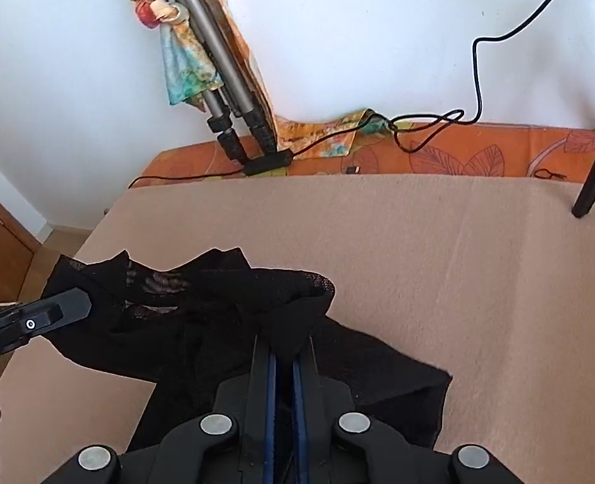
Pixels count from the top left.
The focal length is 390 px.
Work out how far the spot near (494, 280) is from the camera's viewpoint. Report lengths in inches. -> 10.2 inches
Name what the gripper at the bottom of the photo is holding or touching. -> black fabric
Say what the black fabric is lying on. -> The black fabric is lying on a flat tan-brown surface.
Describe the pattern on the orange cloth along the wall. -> leaf outlines
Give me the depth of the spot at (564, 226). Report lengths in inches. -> 10.2 inches
